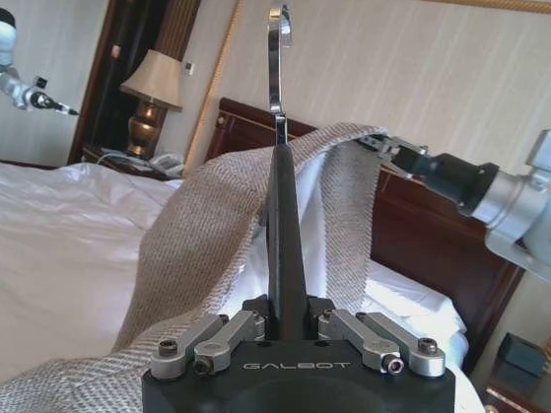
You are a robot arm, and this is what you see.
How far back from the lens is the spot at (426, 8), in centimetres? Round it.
198 centimetres

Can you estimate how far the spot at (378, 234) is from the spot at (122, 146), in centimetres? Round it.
288 centimetres

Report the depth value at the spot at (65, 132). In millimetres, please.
3610 millimetres

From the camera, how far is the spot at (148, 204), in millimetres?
1516 millimetres

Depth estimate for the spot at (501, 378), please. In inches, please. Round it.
52 inches

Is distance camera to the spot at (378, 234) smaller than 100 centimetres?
no

